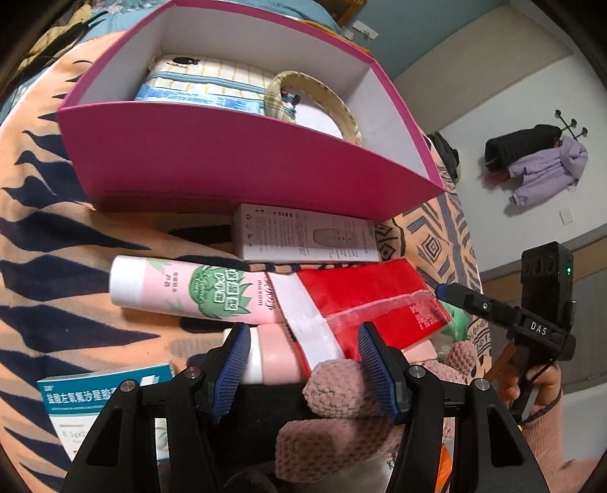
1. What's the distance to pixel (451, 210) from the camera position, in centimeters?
About 45.4 cm
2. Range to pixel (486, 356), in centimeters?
About 40.8 cm
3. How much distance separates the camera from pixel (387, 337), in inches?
About 6.1 in
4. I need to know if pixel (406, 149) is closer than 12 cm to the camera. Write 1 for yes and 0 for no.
0
